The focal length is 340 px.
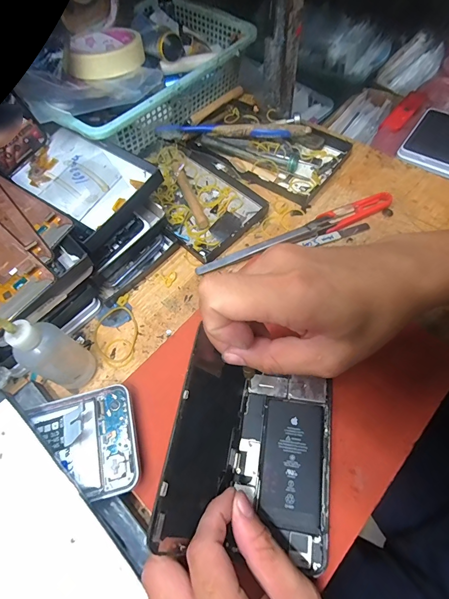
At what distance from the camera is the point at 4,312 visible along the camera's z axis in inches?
10.02

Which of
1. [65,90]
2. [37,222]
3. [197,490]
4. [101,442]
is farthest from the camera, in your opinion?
[65,90]

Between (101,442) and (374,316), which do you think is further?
(101,442)

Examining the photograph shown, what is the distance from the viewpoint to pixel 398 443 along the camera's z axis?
255mm

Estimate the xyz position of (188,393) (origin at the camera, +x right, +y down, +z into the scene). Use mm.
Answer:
(-24, 62, 222)

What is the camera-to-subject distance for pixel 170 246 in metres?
0.360

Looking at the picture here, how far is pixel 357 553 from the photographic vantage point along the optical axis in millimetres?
327

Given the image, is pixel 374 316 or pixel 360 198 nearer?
pixel 374 316

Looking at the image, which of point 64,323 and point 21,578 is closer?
point 21,578

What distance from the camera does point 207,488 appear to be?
0.225 metres

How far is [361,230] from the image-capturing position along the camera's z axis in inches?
14.03

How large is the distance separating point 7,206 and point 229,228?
0.206 metres

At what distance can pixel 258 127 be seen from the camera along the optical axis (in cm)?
40.5

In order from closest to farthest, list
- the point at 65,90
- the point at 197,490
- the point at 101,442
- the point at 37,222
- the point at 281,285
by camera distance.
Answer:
the point at 281,285
the point at 197,490
the point at 101,442
the point at 37,222
the point at 65,90

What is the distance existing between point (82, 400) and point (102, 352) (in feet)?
0.179

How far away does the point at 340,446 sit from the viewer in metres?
0.257

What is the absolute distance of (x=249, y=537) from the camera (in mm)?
203

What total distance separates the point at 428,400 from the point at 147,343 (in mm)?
242

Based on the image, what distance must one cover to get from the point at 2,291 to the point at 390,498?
0.475m

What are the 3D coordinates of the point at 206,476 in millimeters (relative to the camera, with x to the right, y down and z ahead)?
(-12, 119, 228)

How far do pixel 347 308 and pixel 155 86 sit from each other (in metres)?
0.361

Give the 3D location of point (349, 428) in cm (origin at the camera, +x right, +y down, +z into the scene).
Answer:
(9.7, 10.1, 26.4)

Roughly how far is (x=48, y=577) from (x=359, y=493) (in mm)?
223
